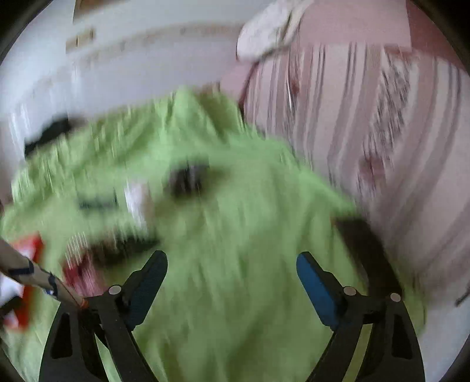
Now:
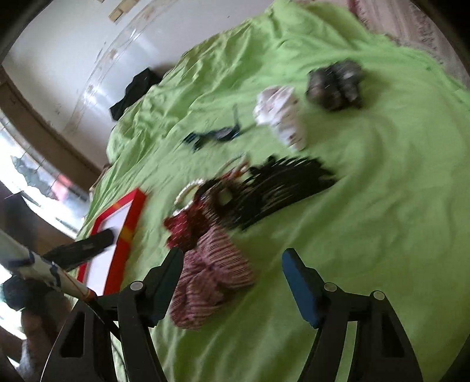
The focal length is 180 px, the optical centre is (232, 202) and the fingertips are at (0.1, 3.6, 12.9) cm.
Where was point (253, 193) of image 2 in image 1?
[116, 253]
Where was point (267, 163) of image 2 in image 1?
[128, 236]
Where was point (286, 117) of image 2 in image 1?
[141, 205]
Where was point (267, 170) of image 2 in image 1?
[126, 240]
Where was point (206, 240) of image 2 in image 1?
[91, 286]
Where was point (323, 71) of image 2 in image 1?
[179, 171]
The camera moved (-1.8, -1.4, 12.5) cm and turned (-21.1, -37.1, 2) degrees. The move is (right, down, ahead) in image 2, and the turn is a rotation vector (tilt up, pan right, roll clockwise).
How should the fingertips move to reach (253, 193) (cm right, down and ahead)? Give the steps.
Match in image 1: (116, 253)
Lens distortion: too large to triangulate
Estimated depth ≈ 17.6 cm
Right of the camera ≈ 2.2 cm
Down from the camera ≈ -0.8 cm
Offset = (right, down, depth) - fingertips = (2.2, -0.8, 17.6) - (0.1, 3.6, 12.9) = (2.1, -4.4, 4.7) cm
If I closed now, would that point be between the fingertips? no
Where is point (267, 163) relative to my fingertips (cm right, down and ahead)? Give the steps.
Match in image 1: (128, 236)
Lens distortion: too large to triangulate
Estimated depth ≈ 17.3 cm
Right of the camera = (x - centre x) × depth / focal length = (267 - 232) × 17.3 / 180 = 3.4 cm
Down from the camera = (y - centre y) × depth / focal length = (163 - 202) × 17.3 / 180 = -3.7 cm
Offset = (right, down, depth) - fingertips = (3.4, -3.7, 17.3) - (0.1, 3.6, 12.9) = (3.3, -7.3, 4.4) cm
If I closed now, would that point be between the fingertips? no
